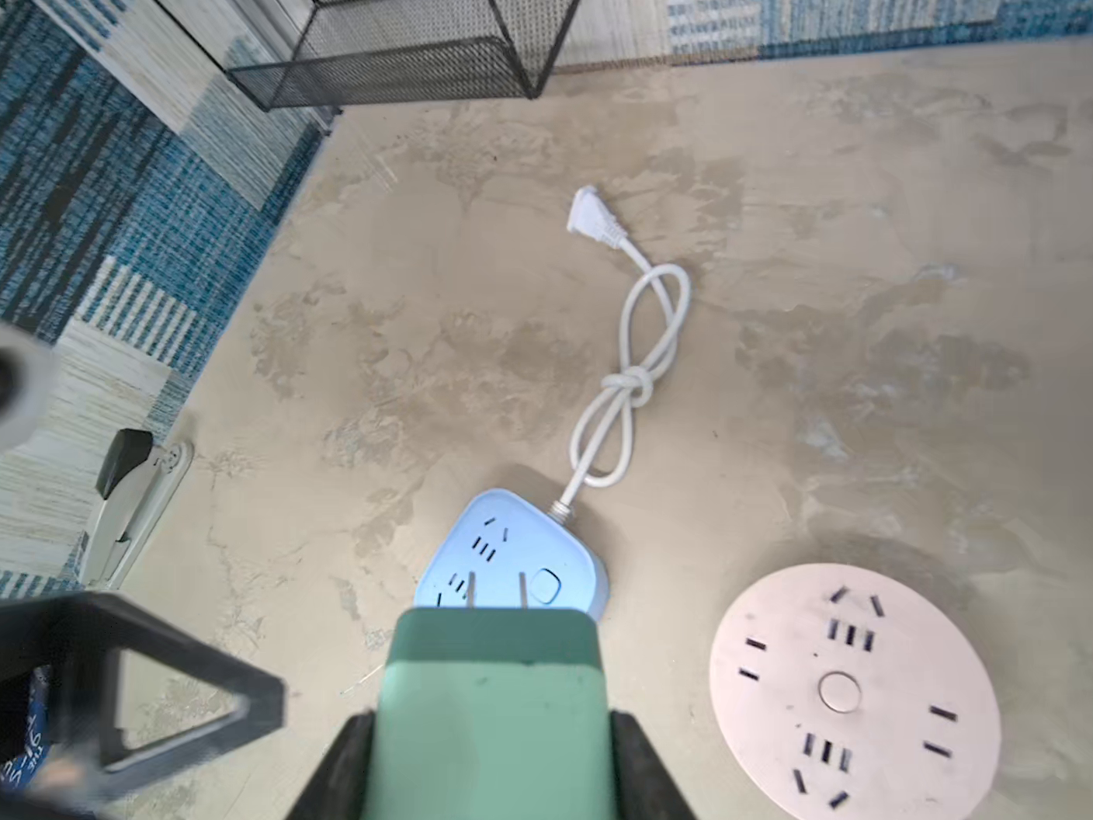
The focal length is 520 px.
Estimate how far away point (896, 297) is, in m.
0.280
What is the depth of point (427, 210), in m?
0.482
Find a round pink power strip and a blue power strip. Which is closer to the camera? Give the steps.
Round pink power strip: pixel (855, 707), depth: about 21.3 cm
Blue power strip: pixel (508, 561), depth: about 30.1 cm
Depths: 21.3 < 30.1
Closer to the camera: round pink power strip
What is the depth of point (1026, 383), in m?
0.244
